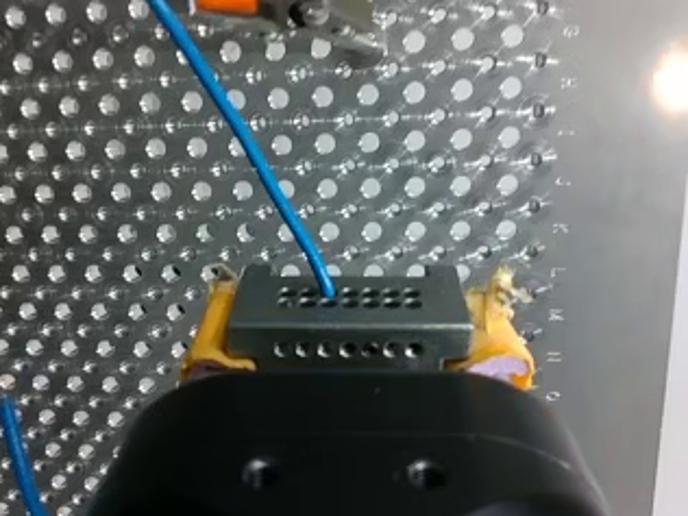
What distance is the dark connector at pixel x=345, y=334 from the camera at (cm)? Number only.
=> 11.6
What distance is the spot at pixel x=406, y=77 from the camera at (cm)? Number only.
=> 28.1
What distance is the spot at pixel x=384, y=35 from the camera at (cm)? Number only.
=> 27.8
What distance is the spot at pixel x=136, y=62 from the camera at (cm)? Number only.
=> 29.8
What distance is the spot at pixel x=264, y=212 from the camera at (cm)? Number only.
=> 30.7
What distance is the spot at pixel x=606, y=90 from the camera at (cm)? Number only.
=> 27.0
